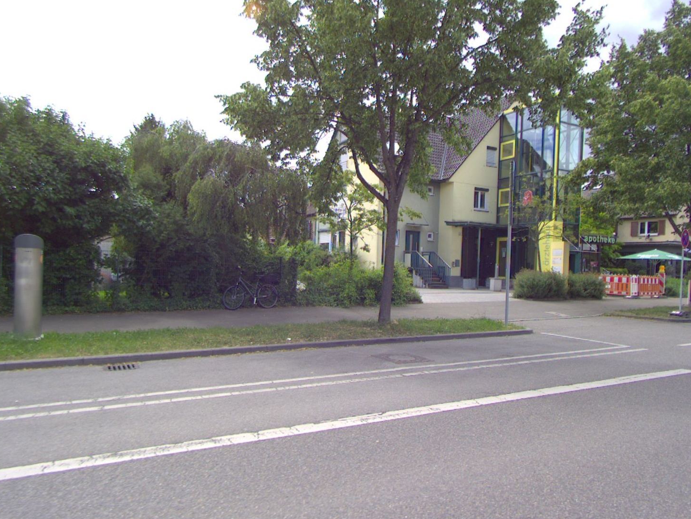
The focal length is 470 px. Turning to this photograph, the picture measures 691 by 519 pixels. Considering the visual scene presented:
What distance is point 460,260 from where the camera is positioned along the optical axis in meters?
29.0

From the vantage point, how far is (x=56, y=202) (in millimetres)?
10551

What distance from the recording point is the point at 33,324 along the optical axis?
776 centimetres

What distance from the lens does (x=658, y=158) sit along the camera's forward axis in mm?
17916

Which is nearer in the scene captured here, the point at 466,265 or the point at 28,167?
the point at 28,167

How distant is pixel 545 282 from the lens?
20.8 metres

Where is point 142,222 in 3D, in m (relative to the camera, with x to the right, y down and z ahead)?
(-5.16, -0.90, 11.60)

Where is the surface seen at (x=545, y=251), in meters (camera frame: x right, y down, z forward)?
(11.00, -0.42, 26.87)

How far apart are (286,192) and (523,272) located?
11.7m

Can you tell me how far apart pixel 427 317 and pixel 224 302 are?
558cm

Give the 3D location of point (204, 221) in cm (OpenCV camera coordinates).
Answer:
(-359, -93, 1168)

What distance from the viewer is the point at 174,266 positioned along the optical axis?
1260 centimetres

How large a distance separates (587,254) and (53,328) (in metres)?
32.5

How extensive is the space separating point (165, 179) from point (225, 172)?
2770 millimetres

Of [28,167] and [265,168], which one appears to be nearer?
[28,167]

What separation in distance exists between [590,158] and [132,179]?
1650 centimetres

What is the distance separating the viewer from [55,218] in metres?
10.4

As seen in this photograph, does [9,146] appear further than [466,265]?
No

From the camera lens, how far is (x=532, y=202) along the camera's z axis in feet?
68.7

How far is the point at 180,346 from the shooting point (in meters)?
8.00

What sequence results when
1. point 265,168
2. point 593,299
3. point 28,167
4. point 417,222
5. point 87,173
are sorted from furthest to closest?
point 417,222 > point 593,299 > point 265,168 > point 87,173 > point 28,167

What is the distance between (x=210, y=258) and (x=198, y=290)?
2.06 m

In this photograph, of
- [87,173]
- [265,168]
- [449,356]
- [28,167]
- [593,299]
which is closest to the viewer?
[449,356]
